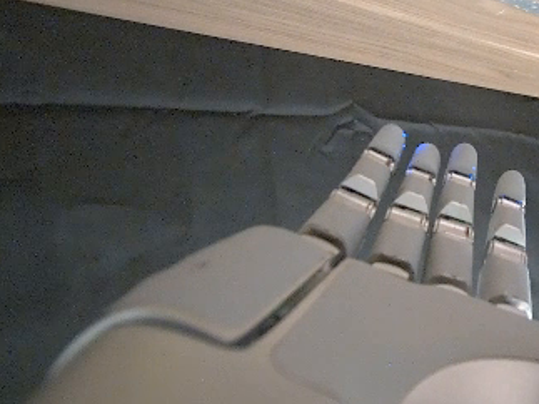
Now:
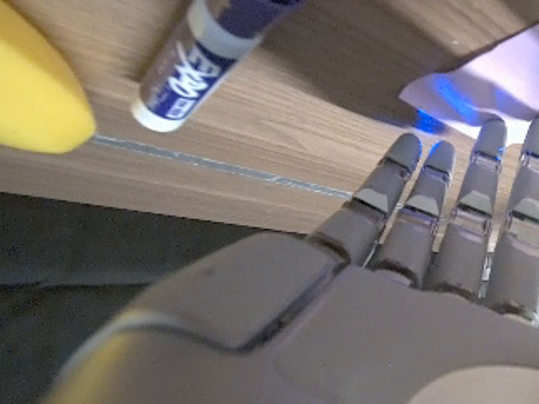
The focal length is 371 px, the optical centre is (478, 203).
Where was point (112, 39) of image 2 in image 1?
out of view
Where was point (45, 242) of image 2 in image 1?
[246, 77]
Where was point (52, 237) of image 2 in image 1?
[249, 73]
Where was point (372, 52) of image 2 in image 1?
out of view
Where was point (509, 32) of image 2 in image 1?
out of view
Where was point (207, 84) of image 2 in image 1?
out of view
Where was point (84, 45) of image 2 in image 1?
out of view
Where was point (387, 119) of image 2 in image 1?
out of view
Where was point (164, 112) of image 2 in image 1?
out of view
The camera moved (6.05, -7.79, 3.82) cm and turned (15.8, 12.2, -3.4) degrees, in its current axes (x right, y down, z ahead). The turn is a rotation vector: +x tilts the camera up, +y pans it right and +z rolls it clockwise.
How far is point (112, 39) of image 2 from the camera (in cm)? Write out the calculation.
In image 1: out of view, so can't triangulate
Estimated depth: about 13.2 cm
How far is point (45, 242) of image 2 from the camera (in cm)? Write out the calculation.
In image 1: (246, 77)
Lens distortion: small, but non-square pixels can throw off triangulation
Estimated depth: about 36.9 cm
